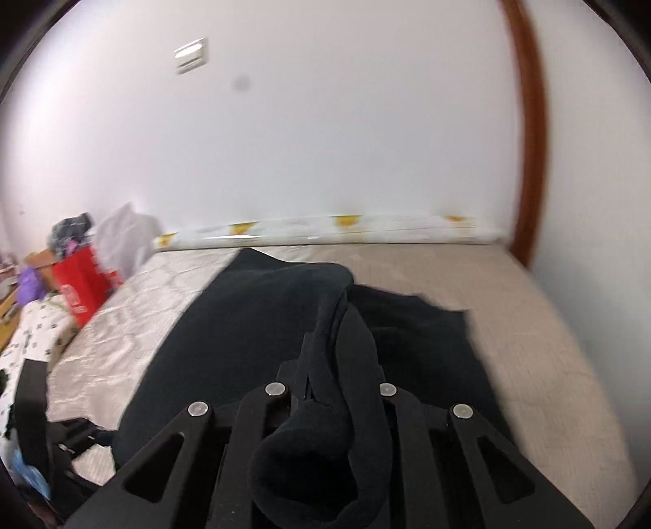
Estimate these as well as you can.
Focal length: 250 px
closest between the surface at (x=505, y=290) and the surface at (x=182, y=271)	the surface at (x=505, y=290)
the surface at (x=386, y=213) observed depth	536 millimeters
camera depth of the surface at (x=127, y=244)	540 millimeters
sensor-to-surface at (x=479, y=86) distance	372 millimeters
